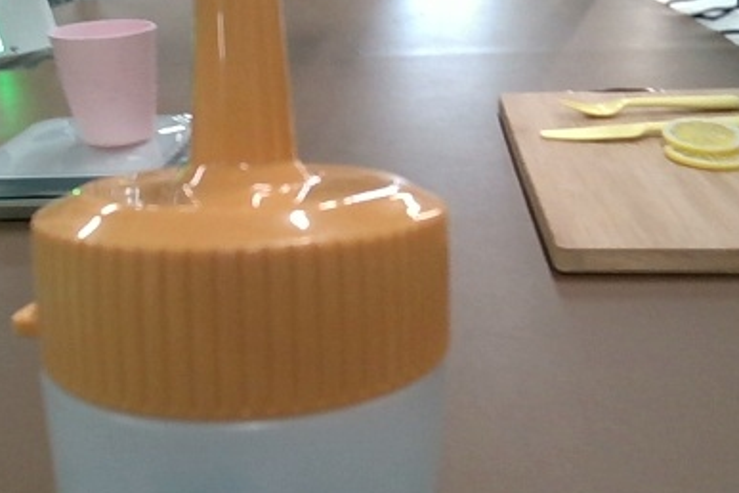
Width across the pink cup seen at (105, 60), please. Best guess: 7 cm.
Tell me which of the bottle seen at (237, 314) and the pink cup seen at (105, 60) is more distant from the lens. My answer is the pink cup.
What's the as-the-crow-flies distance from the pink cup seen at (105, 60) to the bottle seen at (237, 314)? About 48 cm apart.
